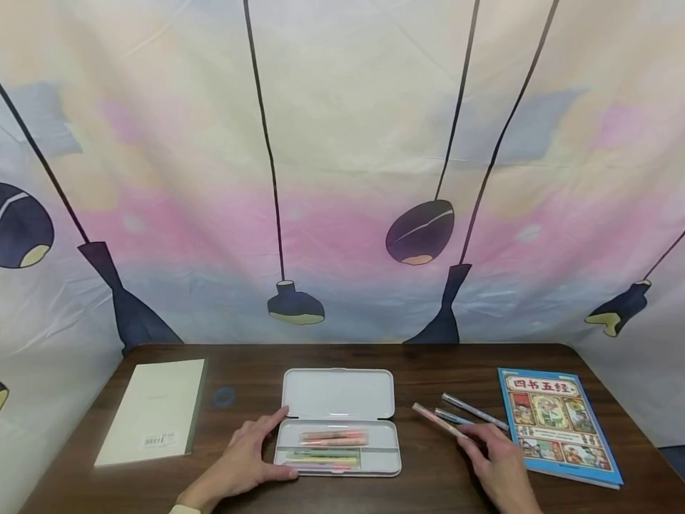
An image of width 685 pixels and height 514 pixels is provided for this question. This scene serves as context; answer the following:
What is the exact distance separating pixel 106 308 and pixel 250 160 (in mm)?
449

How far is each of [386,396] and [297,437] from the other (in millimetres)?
171

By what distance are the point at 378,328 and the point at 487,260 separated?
10.06 inches

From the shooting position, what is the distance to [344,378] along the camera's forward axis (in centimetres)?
61.3

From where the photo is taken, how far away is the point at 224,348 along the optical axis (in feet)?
2.490

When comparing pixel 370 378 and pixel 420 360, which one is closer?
pixel 370 378

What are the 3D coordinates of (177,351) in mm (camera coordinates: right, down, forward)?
(-364, 233, 735)

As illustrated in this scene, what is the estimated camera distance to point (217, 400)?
629 millimetres

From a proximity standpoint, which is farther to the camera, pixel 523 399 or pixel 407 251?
pixel 523 399

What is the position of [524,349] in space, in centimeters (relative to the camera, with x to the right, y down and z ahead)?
(40.4, 22.9, 75.5)

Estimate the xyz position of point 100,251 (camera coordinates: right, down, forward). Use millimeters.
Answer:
(-406, -10, 555)

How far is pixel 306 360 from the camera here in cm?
72.4

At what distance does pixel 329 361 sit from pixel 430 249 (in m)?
0.361

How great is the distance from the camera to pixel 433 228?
50.5 cm

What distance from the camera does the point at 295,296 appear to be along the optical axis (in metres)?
0.619

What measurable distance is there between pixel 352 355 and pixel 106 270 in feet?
1.676

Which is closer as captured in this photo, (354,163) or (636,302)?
(354,163)

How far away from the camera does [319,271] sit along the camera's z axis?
22.34 inches

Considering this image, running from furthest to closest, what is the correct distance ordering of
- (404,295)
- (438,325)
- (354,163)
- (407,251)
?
(438,325), (404,295), (407,251), (354,163)

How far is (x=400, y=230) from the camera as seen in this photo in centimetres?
49.6

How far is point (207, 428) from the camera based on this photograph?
580 mm

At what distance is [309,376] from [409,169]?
0.434 meters

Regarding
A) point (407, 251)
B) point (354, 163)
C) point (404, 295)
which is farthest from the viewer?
point (404, 295)
